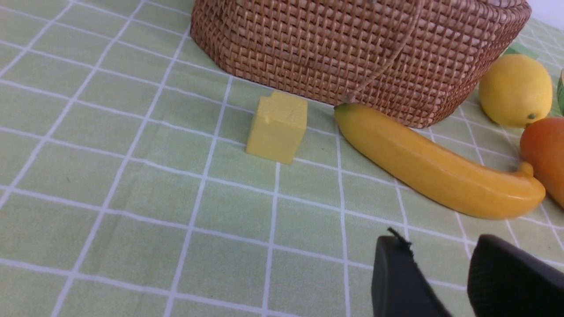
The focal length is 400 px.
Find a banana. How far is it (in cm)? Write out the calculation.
Location: (434, 167)
Edges: (342, 134), (539, 203)
Size in pixels = √((539 − 342)² + (203 − 134)²) = 209 px
Actual size ≈ 15.6 cm
Depth = focal length × actual size / size in pixels = 400 × 15.6 / 209 = 29.9 cm
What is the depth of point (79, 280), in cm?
18.4
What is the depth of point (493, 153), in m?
0.377
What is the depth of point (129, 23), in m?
0.343
